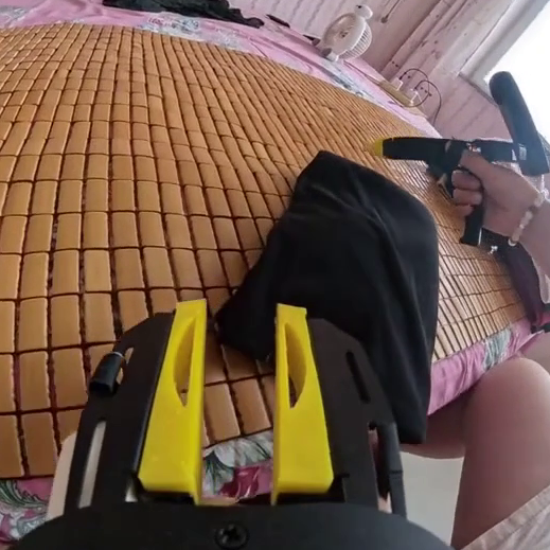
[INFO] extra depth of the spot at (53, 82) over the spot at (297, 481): 32 cm
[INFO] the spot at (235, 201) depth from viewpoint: 40 cm
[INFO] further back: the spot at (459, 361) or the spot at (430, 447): the spot at (430, 447)
